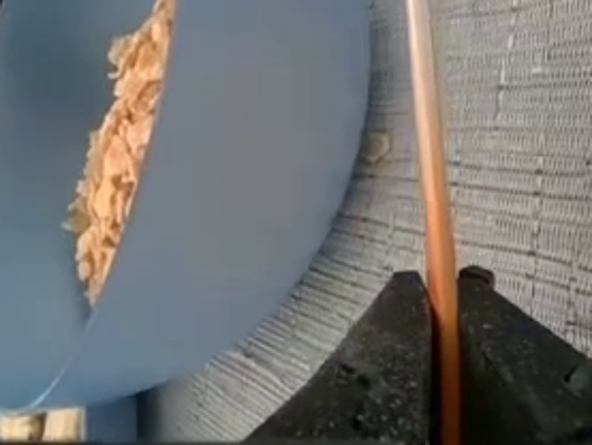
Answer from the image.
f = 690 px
spatial distance the spot at (533, 326) to the spot at (522, 45) (centimetres) ... 7.5
the spot at (396, 63) camera depth (centimetres) ... 16.8
the spot at (116, 172) vs the spot at (533, 326) closest ... spot at (533, 326)
the spot at (116, 172) distance from the spot at (255, 206) (centimetres) ... 7.2
the spot at (255, 206) camera distance (centimetres) ... 13.8
